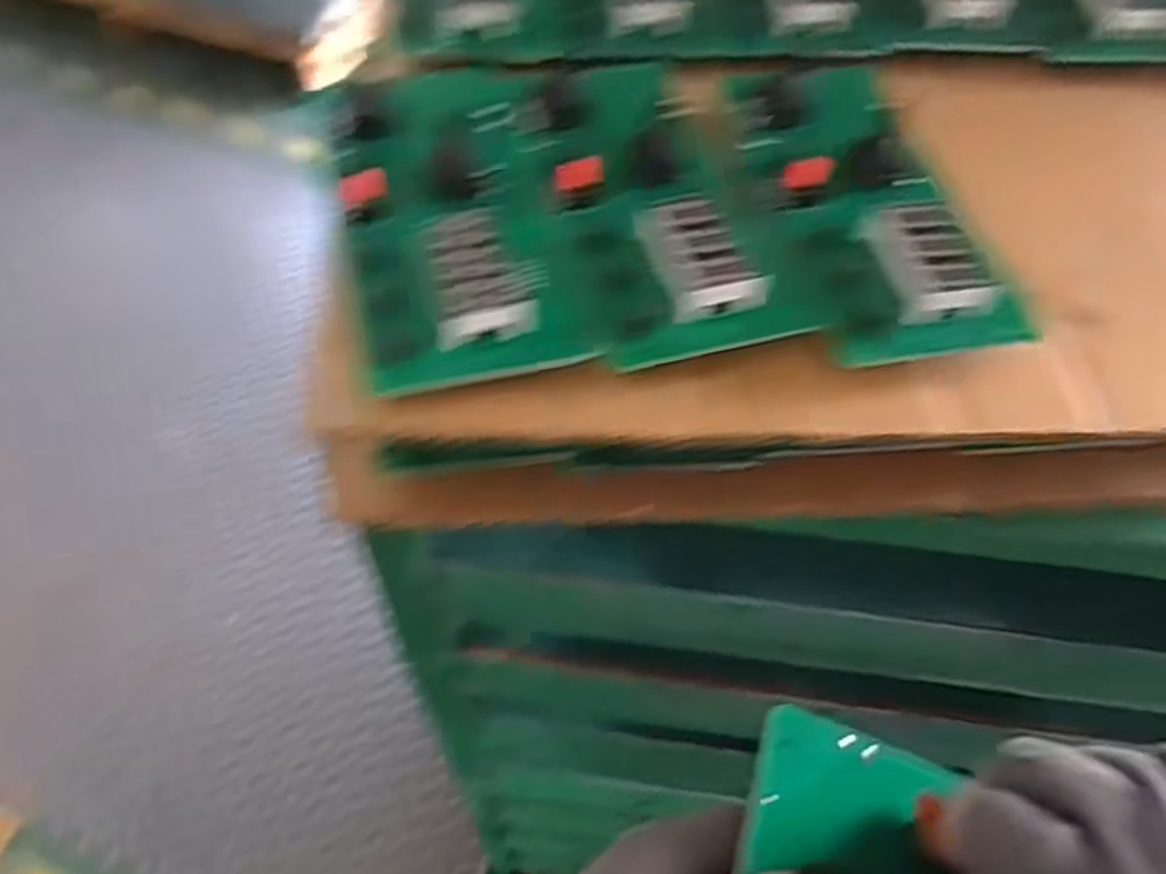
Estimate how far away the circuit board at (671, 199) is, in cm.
28.9
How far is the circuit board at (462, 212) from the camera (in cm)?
28.1
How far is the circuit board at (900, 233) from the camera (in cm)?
29.3
